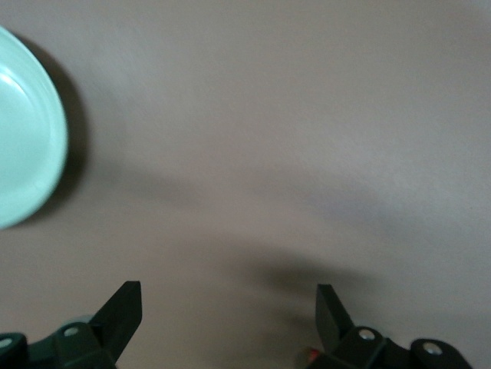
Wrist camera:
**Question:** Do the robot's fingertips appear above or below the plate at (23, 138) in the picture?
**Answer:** below

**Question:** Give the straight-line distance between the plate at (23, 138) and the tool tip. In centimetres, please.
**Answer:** 26.8

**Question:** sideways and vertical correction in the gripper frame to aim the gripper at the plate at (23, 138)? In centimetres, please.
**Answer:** 21.0 to the left; 9.9 up

